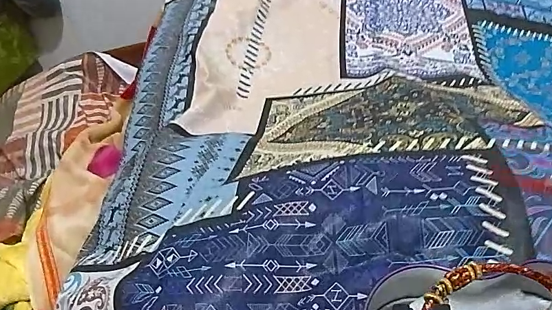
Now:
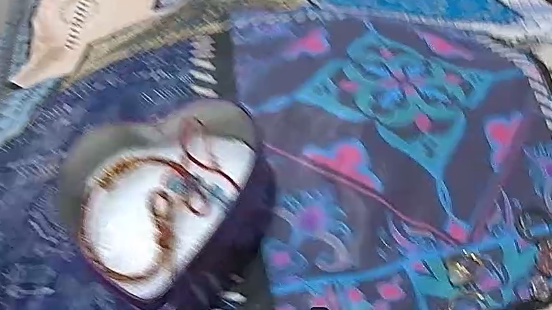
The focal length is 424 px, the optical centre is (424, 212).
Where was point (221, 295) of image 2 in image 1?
out of view
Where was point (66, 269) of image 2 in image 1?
out of view
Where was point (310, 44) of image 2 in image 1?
out of view
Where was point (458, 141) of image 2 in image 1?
out of view
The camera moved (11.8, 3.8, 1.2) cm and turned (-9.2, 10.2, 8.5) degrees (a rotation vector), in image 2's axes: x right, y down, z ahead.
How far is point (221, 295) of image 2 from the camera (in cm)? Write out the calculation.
Match in image 1: out of view, so can't triangulate
Depth by eye ≈ 15.7 cm
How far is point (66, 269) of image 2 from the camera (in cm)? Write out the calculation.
Match in image 1: out of view, so can't triangulate
Depth by eye ≈ 14.3 cm
